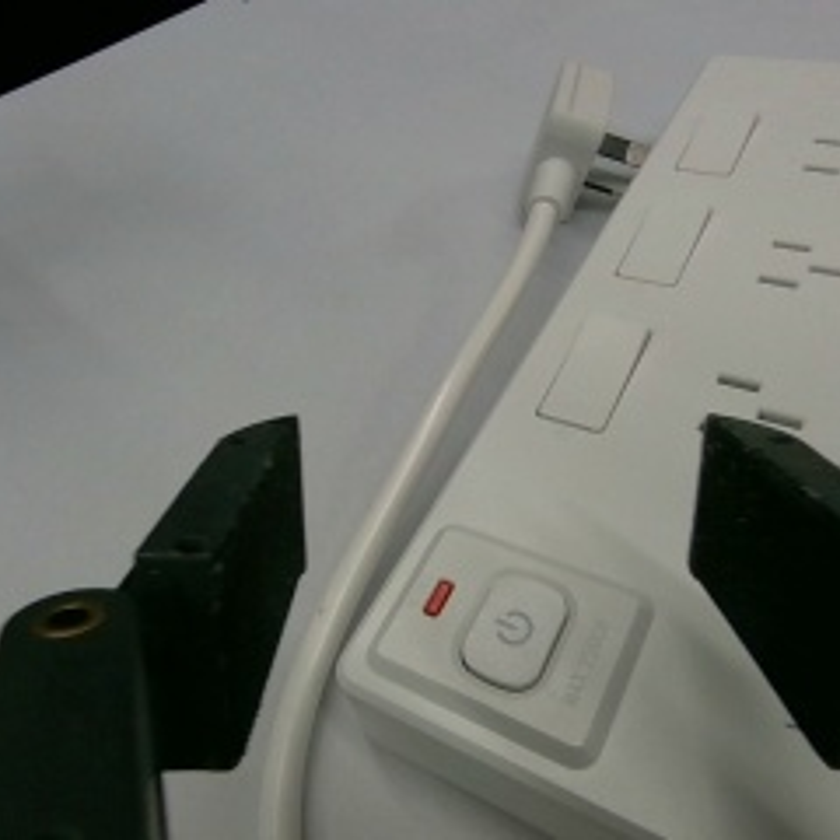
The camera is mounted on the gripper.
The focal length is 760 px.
Seen from the camera, of the power button and the strip the further one is the strip.
